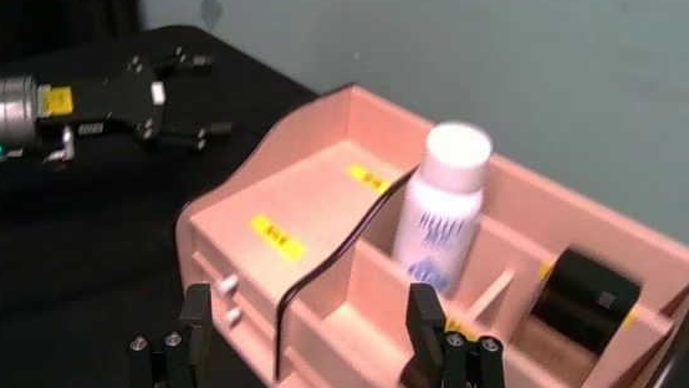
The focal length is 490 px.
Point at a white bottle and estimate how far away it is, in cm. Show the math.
Location: (444, 194)
Edges: (405, 195), (477, 214)
Size in pixels = √((477 − 405)² + (214 − 195)²) = 74 px
True size ≈ 4.0 cm
Depth = focal length × true size ÷ size in pixels = 490 × 4.0 ÷ 74 = 26.5 cm
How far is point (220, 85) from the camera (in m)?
0.719
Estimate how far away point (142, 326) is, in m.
0.377
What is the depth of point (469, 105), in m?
0.534
